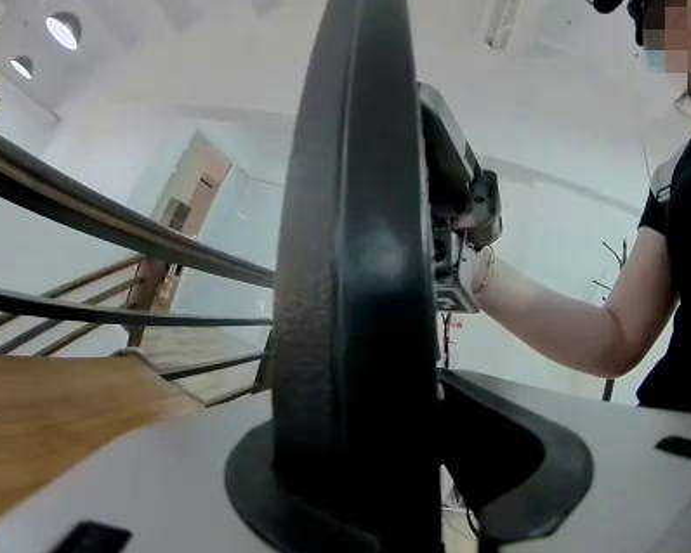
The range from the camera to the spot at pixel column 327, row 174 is seven centimetres.
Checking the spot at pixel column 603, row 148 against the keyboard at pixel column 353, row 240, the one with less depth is the keyboard at pixel column 353, row 240.
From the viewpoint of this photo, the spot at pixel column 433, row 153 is sixteen centimetres away.
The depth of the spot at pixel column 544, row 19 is one hundred twenty-two centimetres.
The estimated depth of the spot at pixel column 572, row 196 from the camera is one hundred thirty-eight centimetres.
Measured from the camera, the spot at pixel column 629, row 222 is one hundred twenty centimetres away.
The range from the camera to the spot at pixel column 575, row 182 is one hundred thirty-six centimetres.
